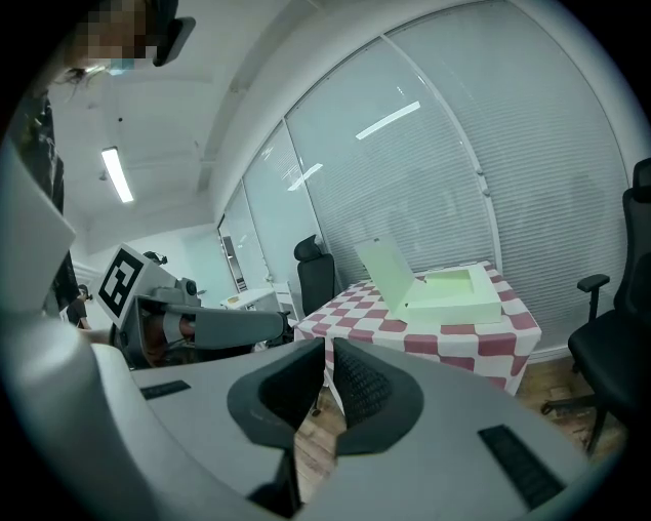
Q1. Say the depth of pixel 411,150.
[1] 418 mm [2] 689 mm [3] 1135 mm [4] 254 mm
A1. 2

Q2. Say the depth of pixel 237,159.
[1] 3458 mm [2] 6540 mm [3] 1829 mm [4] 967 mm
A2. 3

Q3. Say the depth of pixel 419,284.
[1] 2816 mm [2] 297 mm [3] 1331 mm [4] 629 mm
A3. 4

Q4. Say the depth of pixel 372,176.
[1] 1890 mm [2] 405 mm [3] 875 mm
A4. 3

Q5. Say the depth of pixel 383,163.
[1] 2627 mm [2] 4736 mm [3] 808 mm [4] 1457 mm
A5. 3

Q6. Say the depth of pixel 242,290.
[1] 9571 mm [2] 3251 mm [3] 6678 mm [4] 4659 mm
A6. 2

